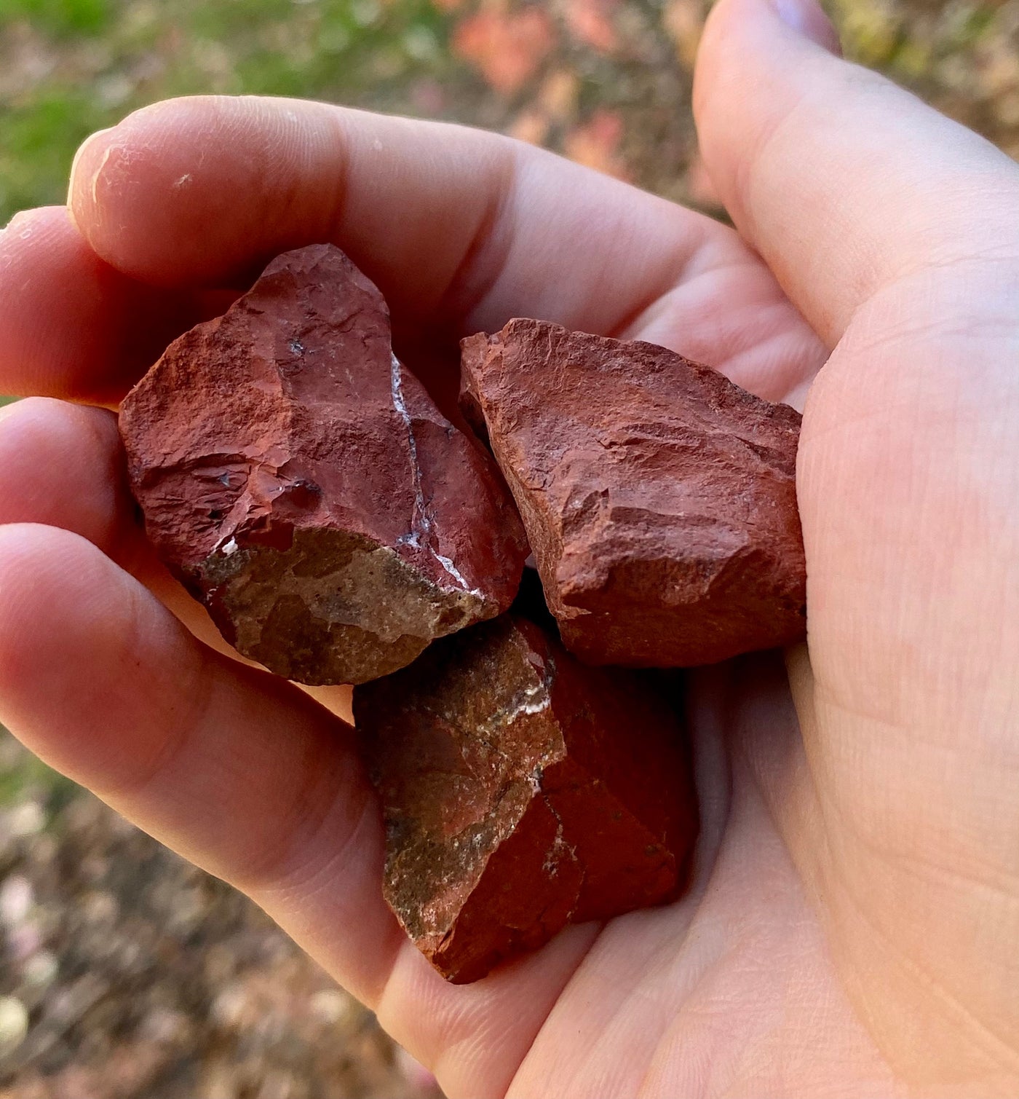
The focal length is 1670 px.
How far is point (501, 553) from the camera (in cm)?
13.5
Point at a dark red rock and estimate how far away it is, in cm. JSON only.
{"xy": [315, 483], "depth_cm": 12.9}
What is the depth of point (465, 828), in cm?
13.6
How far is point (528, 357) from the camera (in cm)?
13.4
